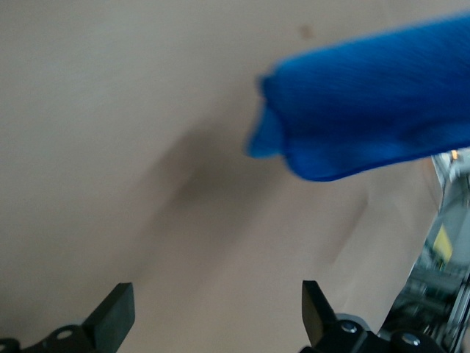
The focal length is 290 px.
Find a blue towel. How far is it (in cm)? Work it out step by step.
Location: (353, 107)
Opposite edges: (348, 42), (379, 166)
Size in pixels = √((379 − 348)² + (166 − 42)²) = 128 px
Physical size ≈ 10.4 cm
Depth = focal length × physical size / size in pixels = 290 × 10.4 / 128 = 23.6 cm
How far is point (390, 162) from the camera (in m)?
0.238
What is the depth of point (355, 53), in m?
0.214
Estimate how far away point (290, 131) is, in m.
0.244
